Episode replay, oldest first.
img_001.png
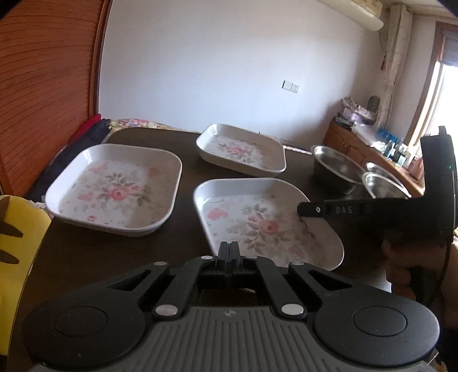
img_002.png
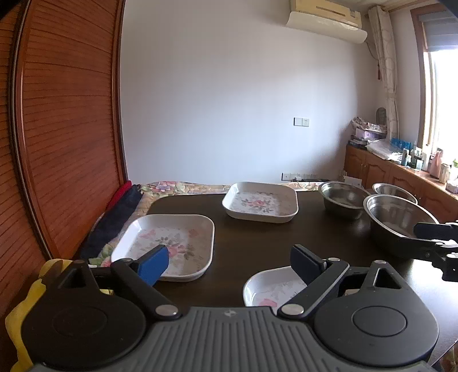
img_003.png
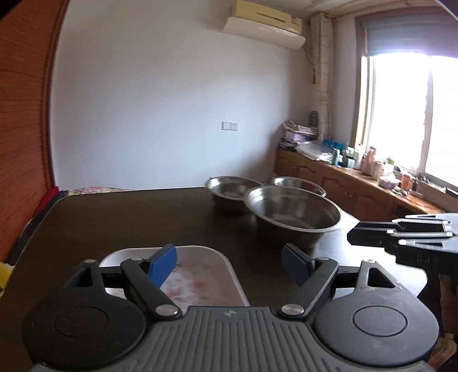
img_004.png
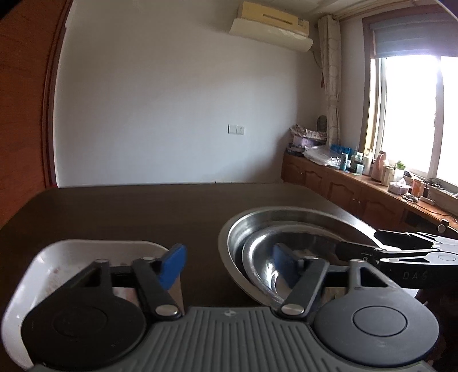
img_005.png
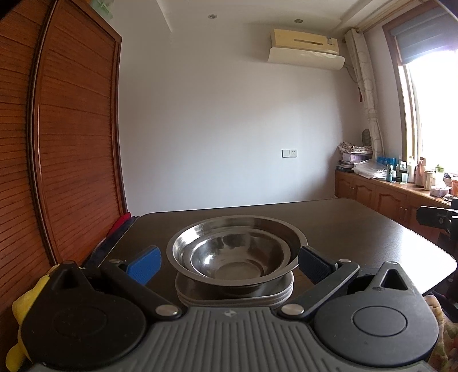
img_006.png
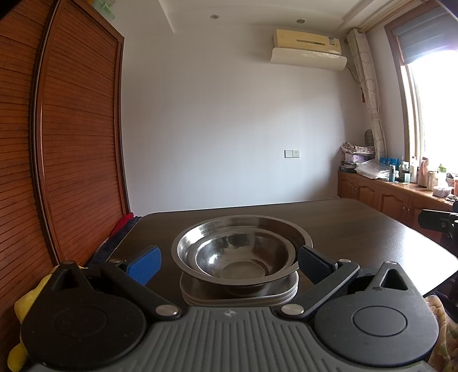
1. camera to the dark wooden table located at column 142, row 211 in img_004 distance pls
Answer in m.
around 0.32 metres
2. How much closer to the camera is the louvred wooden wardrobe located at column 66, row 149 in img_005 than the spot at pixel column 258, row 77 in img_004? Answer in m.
1.15 metres
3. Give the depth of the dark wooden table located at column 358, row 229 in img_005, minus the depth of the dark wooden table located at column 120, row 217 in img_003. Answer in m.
0.05 metres
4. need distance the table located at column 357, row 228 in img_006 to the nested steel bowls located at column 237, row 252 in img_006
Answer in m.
around 0.30 metres
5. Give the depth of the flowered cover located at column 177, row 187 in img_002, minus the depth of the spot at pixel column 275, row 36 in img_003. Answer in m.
-0.31 metres
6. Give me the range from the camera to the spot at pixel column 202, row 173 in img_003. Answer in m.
around 2.11 metres
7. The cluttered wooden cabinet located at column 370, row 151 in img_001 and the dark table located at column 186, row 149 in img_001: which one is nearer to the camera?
the dark table
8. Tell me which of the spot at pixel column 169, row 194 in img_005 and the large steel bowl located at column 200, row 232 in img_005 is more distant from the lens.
the spot at pixel column 169, row 194 in img_005
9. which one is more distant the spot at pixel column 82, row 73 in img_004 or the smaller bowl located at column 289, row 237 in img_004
the spot at pixel column 82, row 73 in img_004
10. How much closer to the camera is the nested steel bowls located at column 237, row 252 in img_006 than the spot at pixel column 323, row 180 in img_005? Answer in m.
1.91 metres
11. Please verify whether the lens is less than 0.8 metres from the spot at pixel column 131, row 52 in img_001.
nope
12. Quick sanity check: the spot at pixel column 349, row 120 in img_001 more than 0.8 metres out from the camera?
yep
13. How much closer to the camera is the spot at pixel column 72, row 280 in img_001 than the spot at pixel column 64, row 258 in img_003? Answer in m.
0.10 metres
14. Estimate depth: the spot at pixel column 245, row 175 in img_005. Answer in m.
around 2.15 metres
